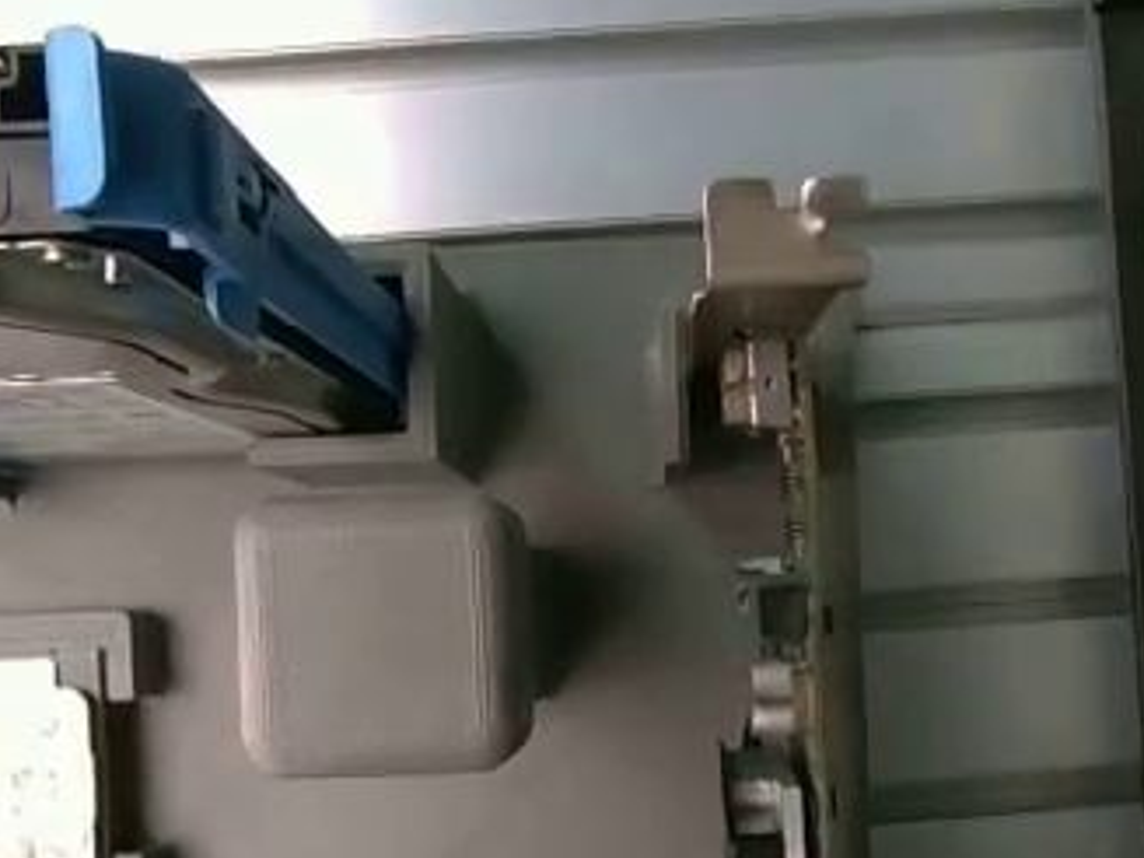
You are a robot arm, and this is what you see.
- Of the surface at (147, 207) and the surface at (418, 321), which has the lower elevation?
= surface at (418, 321)
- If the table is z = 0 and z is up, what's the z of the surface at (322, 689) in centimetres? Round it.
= 14
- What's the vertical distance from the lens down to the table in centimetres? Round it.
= 28
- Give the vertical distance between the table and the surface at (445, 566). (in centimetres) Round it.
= 14
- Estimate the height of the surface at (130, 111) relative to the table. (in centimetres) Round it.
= 16
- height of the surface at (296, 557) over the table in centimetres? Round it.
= 14
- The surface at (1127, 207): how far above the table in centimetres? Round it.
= 2
